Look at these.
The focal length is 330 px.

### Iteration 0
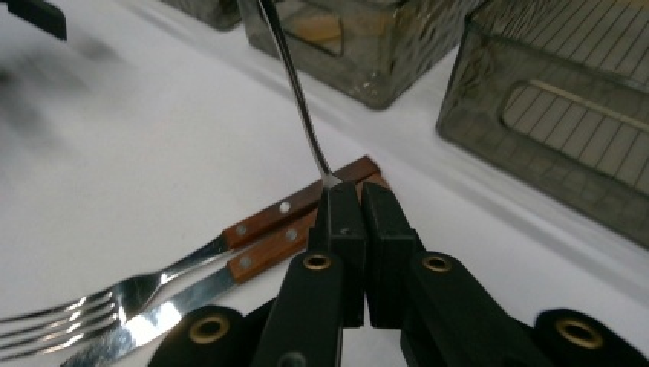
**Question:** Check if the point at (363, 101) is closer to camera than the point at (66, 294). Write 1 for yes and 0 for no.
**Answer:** 0


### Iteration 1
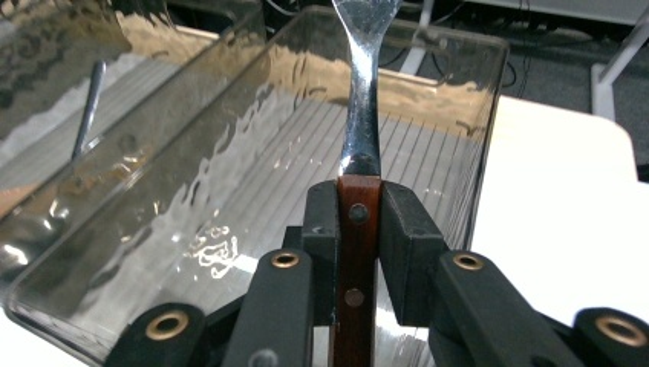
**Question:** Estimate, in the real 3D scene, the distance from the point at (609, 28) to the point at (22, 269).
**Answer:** 201.0 centimetres.

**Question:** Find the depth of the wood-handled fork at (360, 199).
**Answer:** 9.1 centimetres.

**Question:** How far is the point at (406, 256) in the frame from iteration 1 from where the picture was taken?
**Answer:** 7.1 centimetres.


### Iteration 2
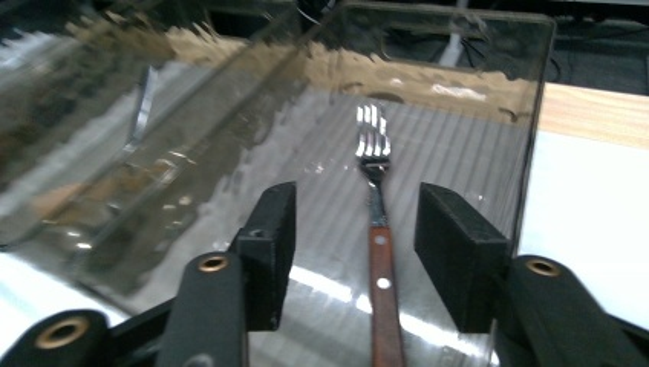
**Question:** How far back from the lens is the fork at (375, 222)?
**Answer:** 20.8 centimetres.

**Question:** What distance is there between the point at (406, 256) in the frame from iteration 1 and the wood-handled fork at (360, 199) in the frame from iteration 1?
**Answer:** 2.4 centimetres.


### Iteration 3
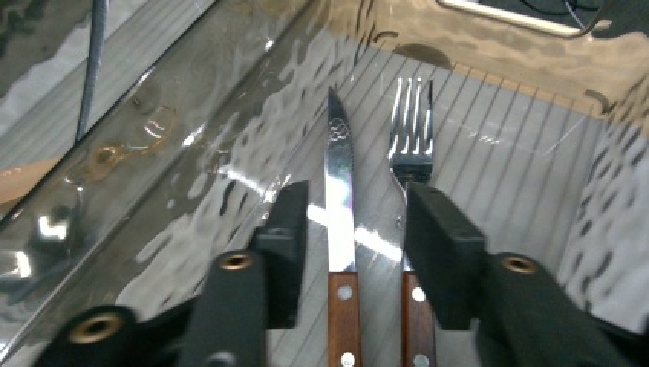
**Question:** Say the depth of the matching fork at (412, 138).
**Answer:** 19.4 centimetres.

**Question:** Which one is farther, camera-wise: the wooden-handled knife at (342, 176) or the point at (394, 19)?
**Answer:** The point at (394, 19).

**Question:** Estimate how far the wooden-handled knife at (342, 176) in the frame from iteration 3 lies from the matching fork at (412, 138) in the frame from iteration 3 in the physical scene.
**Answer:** 5.0 centimetres.

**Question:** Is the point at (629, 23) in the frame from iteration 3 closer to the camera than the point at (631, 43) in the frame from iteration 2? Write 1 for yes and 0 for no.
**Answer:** 1

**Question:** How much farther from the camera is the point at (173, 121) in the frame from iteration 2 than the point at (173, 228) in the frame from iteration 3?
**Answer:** 6.9 centimetres.

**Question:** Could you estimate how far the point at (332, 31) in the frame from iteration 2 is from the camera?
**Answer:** 26.6 centimetres.

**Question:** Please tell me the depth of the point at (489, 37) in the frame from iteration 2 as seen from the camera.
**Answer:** 23.6 centimetres.

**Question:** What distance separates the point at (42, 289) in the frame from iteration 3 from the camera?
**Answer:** 13.1 centimetres.

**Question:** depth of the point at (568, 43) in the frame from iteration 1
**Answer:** 151.7 centimetres.

